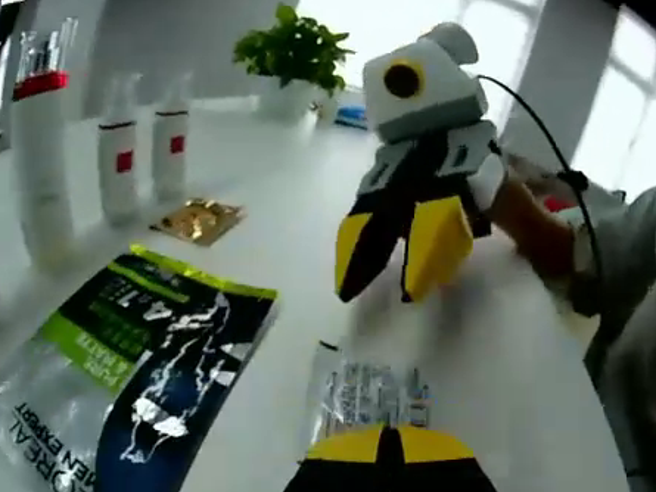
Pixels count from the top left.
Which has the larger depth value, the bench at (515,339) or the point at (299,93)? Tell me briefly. The point at (299,93), it's more distant.
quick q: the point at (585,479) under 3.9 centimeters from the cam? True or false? false
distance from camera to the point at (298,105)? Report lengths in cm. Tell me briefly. Maybe 87.0 centimeters.
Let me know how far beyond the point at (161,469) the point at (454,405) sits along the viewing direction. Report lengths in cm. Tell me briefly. 4.8 centimeters farther.
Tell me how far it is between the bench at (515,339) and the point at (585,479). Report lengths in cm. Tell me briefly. My estimate is 11.2 centimeters.
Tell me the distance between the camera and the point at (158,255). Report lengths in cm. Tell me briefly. 18.6 centimeters, roughly.
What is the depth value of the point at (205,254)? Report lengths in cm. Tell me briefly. Approximately 20.8 centimeters.
